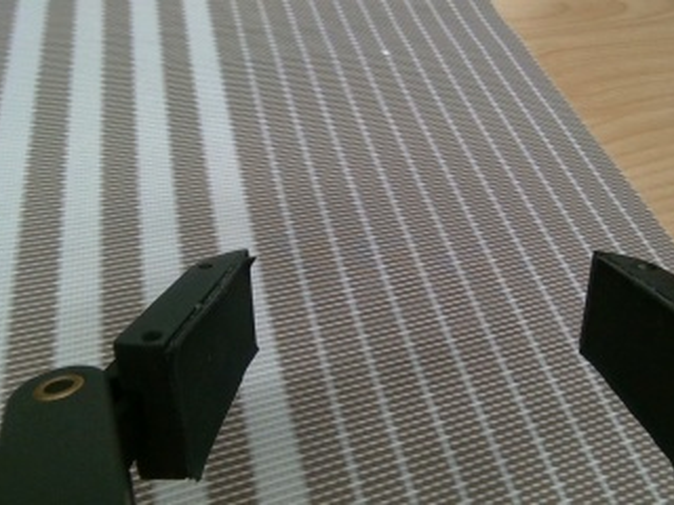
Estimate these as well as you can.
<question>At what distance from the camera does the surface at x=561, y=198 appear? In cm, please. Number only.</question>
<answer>17.0</answer>
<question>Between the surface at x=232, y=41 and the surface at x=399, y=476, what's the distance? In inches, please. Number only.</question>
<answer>7.4</answer>
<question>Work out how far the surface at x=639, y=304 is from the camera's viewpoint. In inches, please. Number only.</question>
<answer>3.0</answer>
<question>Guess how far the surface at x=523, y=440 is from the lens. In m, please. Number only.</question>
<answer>0.120</answer>
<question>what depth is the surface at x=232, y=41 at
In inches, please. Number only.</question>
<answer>8.2</answer>
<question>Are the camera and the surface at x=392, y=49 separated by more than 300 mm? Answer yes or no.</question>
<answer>no</answer>
